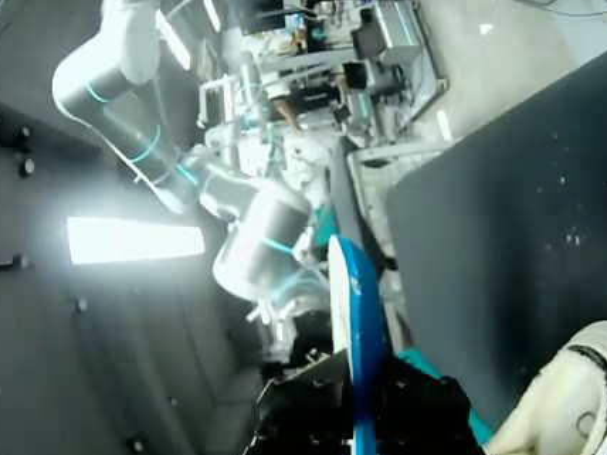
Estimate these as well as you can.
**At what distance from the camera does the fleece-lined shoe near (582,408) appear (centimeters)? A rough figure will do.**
9 centimeters

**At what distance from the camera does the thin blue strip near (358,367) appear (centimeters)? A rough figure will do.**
9 centimeters

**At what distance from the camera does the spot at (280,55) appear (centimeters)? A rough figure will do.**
181 centimeters

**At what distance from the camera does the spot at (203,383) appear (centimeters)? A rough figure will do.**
375 centimeters

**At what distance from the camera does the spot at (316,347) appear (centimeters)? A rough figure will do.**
29 centimeters

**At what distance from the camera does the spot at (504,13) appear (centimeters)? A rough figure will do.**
79 centimeters

